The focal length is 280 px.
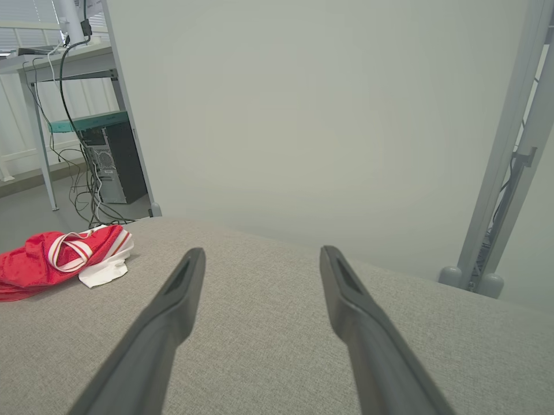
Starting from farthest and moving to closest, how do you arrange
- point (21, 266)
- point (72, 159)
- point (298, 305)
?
point (72, 159), point (21, 266), point (298, 305)

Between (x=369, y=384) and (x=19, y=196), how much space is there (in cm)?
283.9

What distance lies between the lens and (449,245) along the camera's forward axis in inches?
24.75

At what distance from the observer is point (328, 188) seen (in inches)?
28.11

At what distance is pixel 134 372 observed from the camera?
5.6 centimetres

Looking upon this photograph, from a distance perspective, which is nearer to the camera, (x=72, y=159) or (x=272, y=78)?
(x=272, y=78)

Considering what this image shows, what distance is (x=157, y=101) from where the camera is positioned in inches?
34.61

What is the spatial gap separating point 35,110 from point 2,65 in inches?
10.95

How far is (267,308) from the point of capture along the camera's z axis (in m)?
0.33

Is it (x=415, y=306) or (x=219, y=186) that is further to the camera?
(x=219, y=186)

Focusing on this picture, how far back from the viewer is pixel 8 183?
2.10 metres

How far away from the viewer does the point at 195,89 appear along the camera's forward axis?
0.80 meters

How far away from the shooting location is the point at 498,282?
1.981 feet

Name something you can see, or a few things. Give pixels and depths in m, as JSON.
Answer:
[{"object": "garment", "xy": [45, 261], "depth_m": 0.382}]

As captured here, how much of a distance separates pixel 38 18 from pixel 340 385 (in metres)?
3.33

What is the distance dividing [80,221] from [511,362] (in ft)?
6.23

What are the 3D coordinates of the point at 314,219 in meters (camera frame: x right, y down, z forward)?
(0.097, 0.034, 0.765)

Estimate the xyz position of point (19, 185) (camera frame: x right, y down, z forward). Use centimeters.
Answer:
(-208.0, -18.2, 216.0)
